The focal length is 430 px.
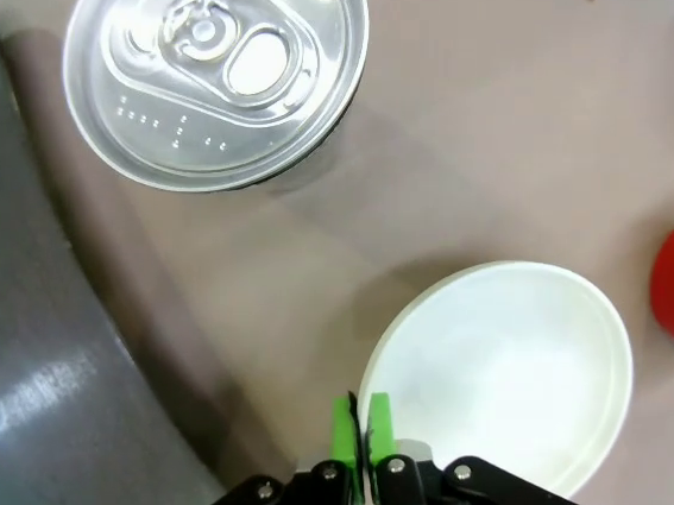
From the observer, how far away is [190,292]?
166 mm

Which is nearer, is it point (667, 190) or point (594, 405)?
point (594, 405)

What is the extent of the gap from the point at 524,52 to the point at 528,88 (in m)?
0.017

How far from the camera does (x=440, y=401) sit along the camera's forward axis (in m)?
0.154

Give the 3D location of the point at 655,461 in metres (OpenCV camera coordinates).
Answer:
(0.240, 0.156, 0.232)

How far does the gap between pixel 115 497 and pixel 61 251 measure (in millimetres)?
124

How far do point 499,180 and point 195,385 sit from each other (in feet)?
0.519

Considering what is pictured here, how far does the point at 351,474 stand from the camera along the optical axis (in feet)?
0.318

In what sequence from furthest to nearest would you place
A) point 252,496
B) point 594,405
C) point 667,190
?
point 667,190 → point 594,405 → point 252,496

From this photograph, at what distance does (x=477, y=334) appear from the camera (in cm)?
15.1

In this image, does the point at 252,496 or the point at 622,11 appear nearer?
the point at 252,496

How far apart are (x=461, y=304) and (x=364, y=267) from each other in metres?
0.045

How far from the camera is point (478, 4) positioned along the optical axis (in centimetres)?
16.3

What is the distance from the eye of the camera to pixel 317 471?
0.097 m

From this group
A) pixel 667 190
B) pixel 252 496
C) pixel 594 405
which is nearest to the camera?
pixel 252 496

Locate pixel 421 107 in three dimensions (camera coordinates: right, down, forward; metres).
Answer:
(0.035, -0.059, 0.168)

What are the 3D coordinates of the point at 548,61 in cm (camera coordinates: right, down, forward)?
(9.9, -9.0, 17.2)

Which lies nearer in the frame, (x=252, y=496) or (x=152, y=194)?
(x=252, y=496)

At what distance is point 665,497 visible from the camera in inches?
9.58

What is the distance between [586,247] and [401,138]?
0.109 metres

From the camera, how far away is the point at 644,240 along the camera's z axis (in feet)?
0.641

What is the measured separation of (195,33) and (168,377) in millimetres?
136

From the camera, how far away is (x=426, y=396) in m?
0.152
